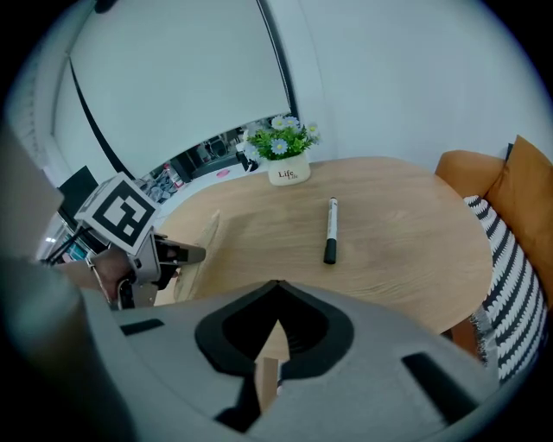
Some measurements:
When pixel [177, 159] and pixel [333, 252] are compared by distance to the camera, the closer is pixel [333, 252].
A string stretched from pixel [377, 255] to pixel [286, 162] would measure 28 centimetres.
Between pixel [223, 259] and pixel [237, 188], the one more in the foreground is pixel [223, 259].
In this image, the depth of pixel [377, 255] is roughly 17 centimetres.
